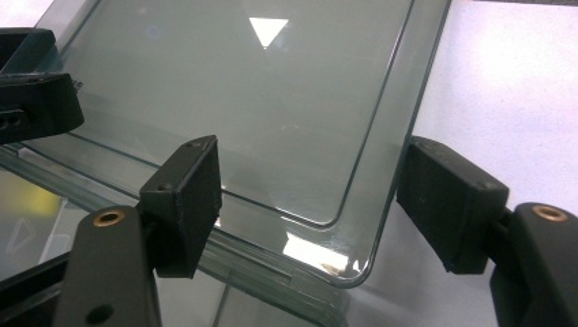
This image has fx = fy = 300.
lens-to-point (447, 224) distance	73 millimetres
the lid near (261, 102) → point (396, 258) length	82 millimetres
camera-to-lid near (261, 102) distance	129 millimetres
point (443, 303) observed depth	96 millimetres
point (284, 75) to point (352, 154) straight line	46 millimetres
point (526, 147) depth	95 millimetres
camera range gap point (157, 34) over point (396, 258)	54 millimetres
